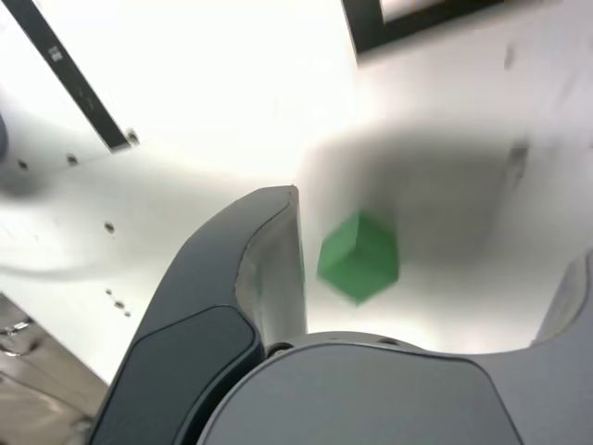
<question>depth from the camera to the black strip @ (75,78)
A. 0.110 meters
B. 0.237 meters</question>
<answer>B</answer>
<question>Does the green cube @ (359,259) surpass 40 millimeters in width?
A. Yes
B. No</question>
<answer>A</answer>
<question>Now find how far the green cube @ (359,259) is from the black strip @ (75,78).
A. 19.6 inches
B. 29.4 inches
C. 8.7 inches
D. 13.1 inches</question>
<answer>C</answer>
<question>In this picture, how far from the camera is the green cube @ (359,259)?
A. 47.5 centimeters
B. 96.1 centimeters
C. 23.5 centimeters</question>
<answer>C</answer>
